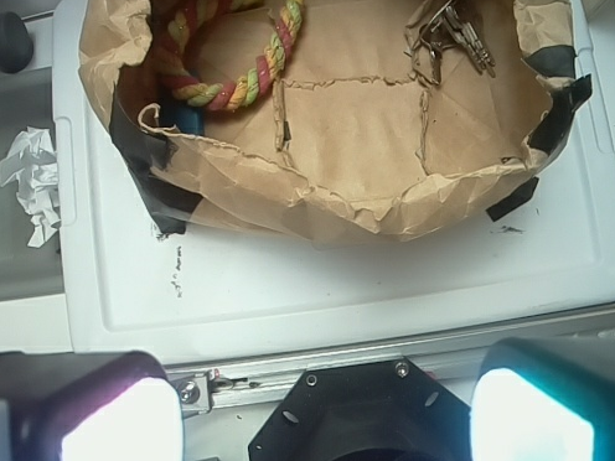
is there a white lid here Yes
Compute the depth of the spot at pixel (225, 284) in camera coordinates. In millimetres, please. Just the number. 288
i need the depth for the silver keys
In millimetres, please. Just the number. 296
